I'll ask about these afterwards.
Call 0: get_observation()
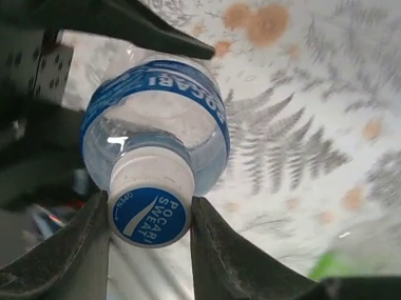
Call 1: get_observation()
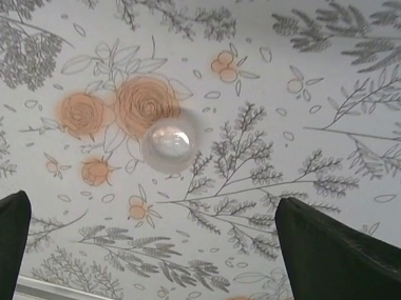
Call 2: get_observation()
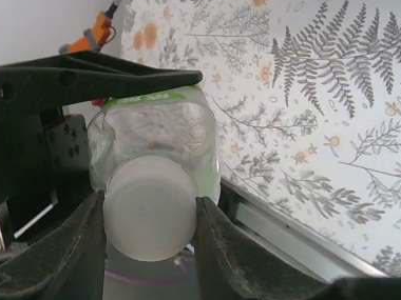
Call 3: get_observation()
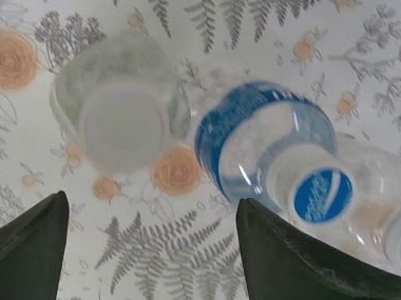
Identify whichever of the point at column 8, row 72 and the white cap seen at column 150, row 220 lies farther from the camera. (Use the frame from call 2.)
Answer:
The point at column 8, row 72
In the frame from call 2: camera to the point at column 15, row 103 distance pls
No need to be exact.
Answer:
173 millimetres
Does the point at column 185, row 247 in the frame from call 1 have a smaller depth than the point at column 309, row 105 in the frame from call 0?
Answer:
Yes
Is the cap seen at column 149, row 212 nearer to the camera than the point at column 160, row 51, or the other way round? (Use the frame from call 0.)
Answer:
The cap seen at column 149, row 212
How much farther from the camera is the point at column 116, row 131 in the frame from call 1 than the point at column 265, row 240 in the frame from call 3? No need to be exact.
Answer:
142 millimetres
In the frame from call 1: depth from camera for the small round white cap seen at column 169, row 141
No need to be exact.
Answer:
254 millimetres
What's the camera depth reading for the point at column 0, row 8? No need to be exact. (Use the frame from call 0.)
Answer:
145 millimetres
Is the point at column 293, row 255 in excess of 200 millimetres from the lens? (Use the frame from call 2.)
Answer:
Yes
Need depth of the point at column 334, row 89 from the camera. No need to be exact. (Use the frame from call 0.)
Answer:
378 millimetres
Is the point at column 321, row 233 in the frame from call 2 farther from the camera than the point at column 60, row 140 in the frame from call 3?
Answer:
Yes
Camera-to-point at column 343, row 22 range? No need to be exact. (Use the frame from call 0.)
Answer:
385 millimetres
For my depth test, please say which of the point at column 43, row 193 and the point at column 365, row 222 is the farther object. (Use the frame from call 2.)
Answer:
The point at column 365, row 222
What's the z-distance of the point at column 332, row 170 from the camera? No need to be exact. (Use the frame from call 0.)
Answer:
364 millimetres
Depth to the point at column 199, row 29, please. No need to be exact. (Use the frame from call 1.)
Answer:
229 millimetres
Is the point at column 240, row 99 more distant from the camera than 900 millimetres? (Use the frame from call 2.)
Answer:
No
